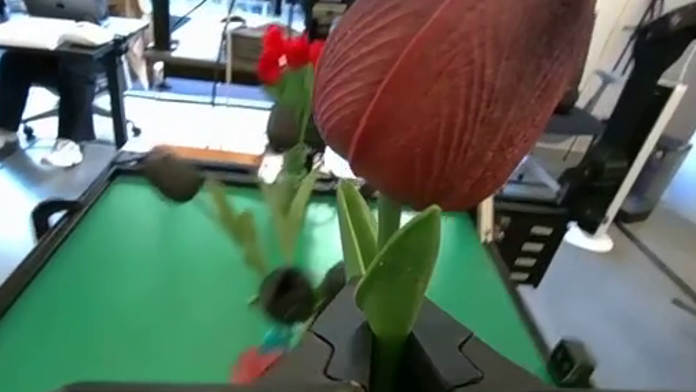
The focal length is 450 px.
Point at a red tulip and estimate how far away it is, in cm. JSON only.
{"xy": [457, 44], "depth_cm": 7.8}
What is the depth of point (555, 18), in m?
0.078
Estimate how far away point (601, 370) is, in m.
1.816
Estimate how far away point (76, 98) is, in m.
2.300
